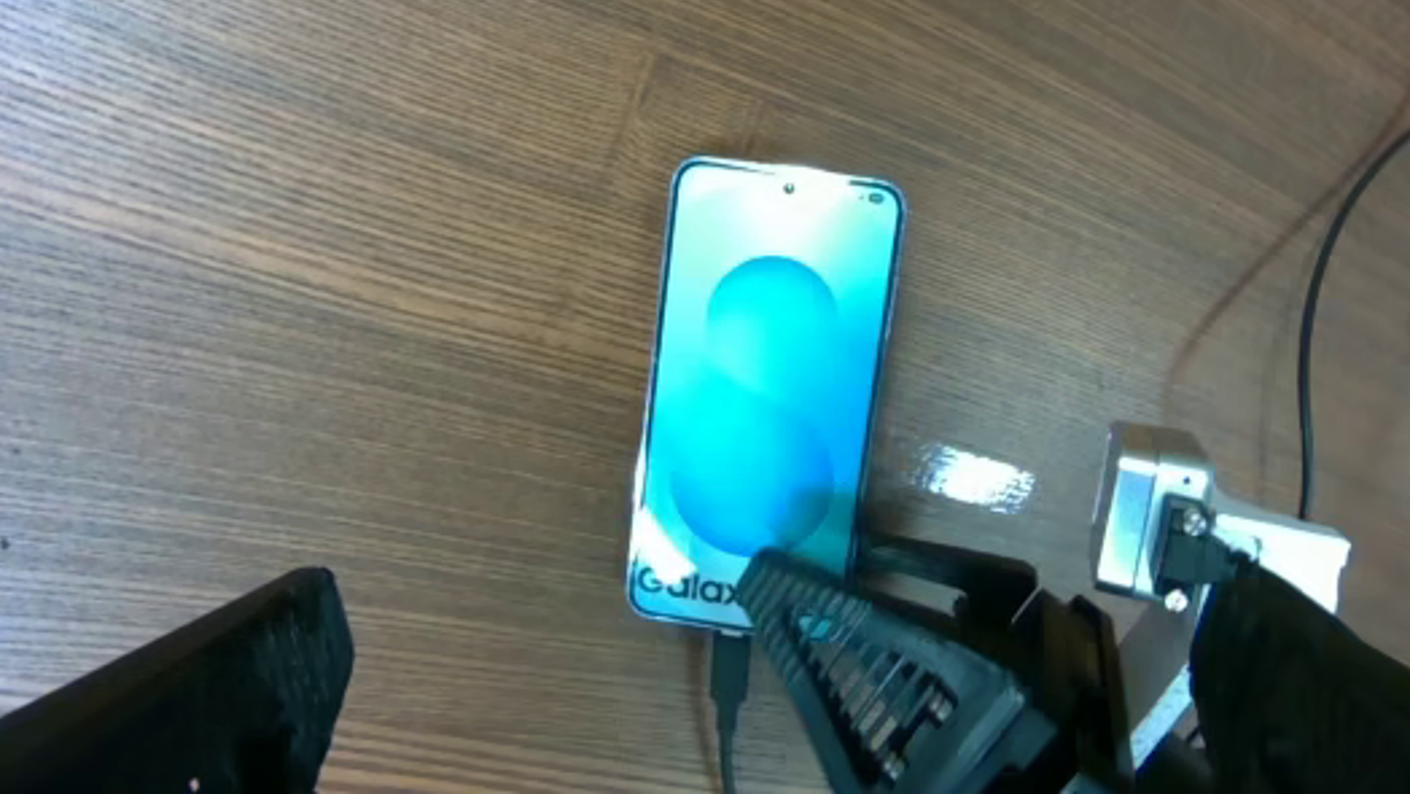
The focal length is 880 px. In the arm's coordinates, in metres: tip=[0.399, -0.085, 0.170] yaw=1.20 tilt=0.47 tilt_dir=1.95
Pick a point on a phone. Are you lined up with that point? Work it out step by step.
Phone: pixel (781, 232)
Going straight down, the gripper lands at: (572, 338)
Error right in the image: about 0.060 m
Error up in the image: about 0.033 m
Image right, in the arm's axes = (cos(yaw), sin(yaw)) = (cos(1.20), sin(1.20)) = (0.362, 0.932)
Image up, in the arm's axes = (-sin(yaw), cos(yaw)) = (-0.932, 0.362)
Move = error right * image right + error up * image up = 0.060 * (0.362, 0.932) + 0.033 * (-0.932, 0.362) = (-0.009, 0.068) m
Target = tip + move = (0.399, -0.085) + (-0.009, 0.068) = (0.390, -0.017) m
Length of the move = sqrt((-0.009)^2 + 0.068^2) = 0.069 m
Lined up (within 0.02 m)? 0.069 >= 0.02, so no
